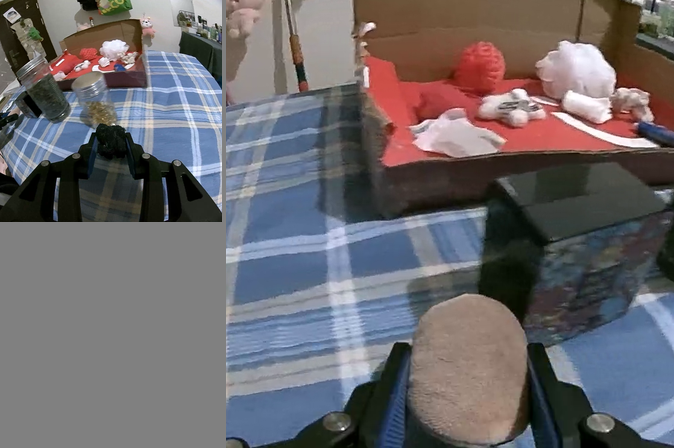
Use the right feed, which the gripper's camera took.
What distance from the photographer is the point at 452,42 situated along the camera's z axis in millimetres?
397

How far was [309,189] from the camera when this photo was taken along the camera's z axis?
0.778 feet

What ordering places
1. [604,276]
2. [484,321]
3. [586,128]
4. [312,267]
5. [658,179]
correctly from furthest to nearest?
[586,128] → [658,179] → [312,267] → [604,276] → [484,321]

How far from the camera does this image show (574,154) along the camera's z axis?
211 mm

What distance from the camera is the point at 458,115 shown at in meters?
0.281

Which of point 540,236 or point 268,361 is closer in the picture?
point 540,236

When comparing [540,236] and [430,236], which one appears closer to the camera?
[540,236]

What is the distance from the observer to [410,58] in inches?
15.64

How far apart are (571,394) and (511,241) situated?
2.29 inches

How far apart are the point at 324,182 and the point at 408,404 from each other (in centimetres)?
18.5

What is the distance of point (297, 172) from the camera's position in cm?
25.5

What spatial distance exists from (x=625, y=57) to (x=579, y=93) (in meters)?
0.147

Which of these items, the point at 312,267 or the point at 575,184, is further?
the point at 312,267

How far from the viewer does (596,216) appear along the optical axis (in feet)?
0.394

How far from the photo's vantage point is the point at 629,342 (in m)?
0.153

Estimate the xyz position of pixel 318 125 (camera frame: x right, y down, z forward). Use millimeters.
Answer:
(-122, -93, 320)

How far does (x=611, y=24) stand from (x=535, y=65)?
130mm

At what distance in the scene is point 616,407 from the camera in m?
0.127

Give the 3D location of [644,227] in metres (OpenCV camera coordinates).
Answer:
(0.073, 0.000, 0.126)

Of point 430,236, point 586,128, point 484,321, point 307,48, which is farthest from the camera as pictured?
point 307,48

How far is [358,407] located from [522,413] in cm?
4.4

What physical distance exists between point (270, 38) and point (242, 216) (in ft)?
3.725

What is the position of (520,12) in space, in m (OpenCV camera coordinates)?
(0.081, -0.259, 0.391)
